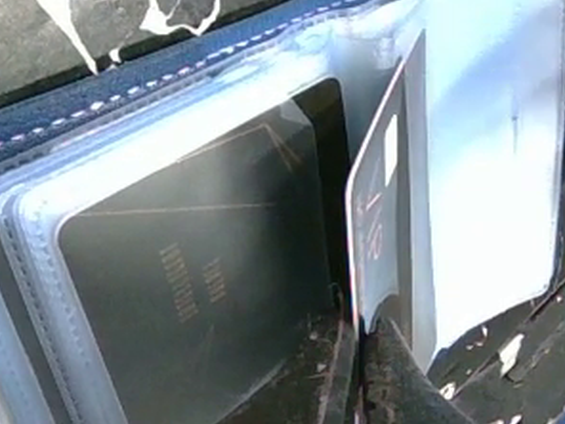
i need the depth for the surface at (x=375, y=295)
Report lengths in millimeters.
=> 164 mm
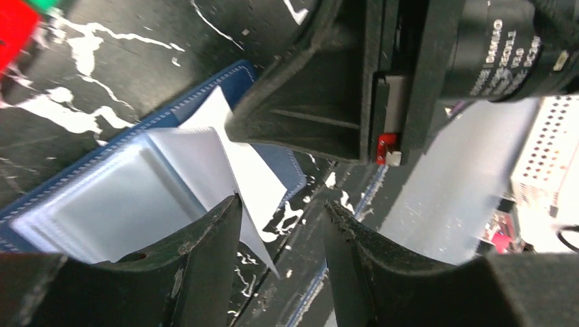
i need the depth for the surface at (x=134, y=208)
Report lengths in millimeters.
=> 156 mm
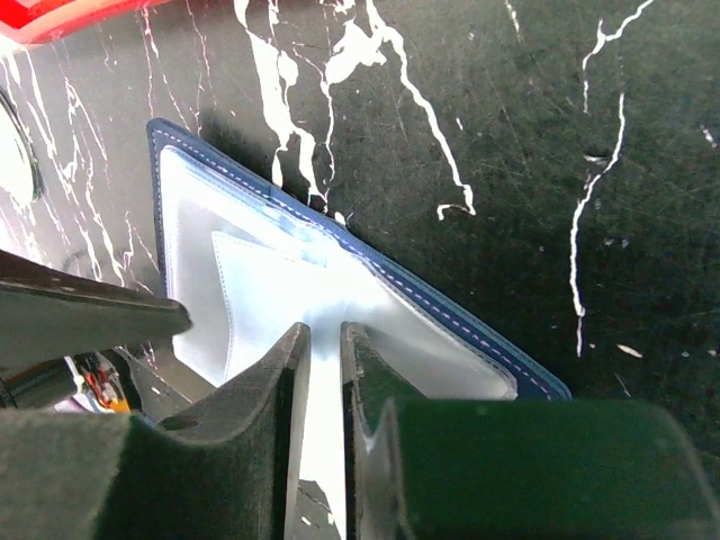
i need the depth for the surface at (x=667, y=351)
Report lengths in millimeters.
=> 95 mm
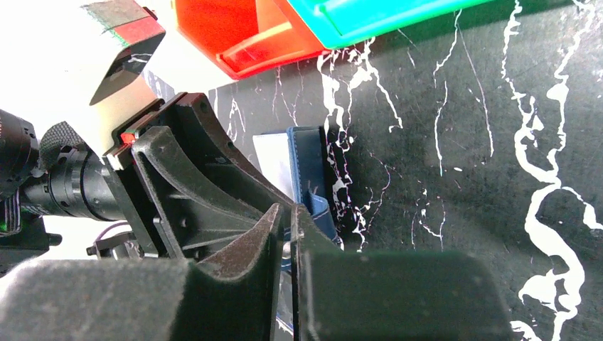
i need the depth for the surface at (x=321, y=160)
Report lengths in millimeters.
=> 256 mm
